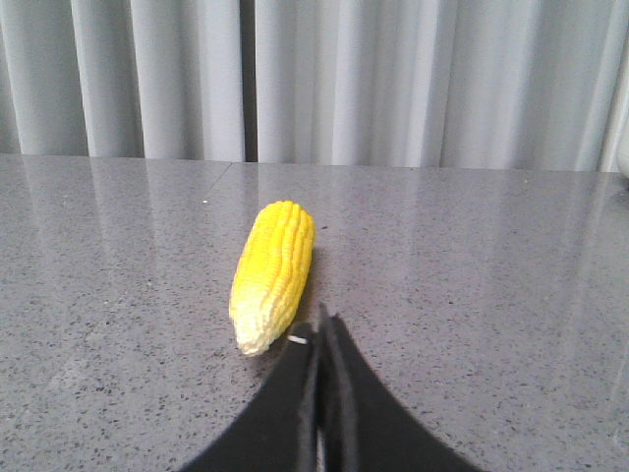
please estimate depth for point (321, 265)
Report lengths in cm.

40 centimeters

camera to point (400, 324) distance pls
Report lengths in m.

0.32 meters

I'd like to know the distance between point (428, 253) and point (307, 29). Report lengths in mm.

411 millimeters

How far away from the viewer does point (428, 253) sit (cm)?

43 centimeters

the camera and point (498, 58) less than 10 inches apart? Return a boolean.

false

